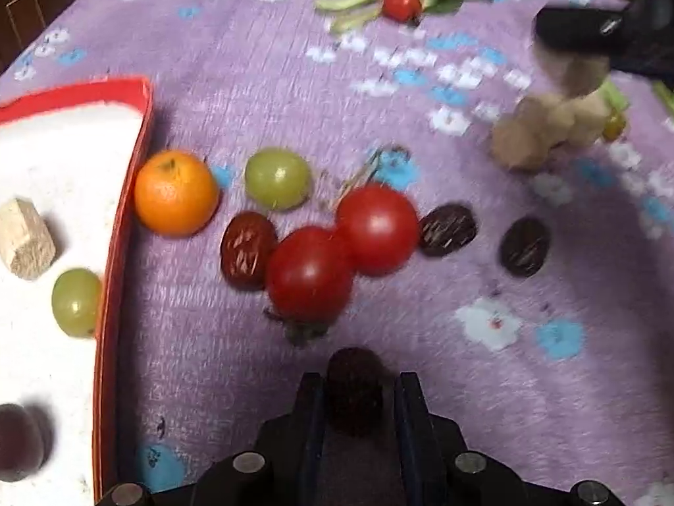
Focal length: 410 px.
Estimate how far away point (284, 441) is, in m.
0.088
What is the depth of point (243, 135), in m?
0.188
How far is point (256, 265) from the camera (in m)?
0.138
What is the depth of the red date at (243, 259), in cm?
15.1
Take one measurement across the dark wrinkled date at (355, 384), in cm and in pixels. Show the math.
Real span ≈ 2.8 cm
Edge pixels: (350, 435), (359, 348)
Span in pixels = √((359 - 350)² + (435 - 348)²) = 87 px
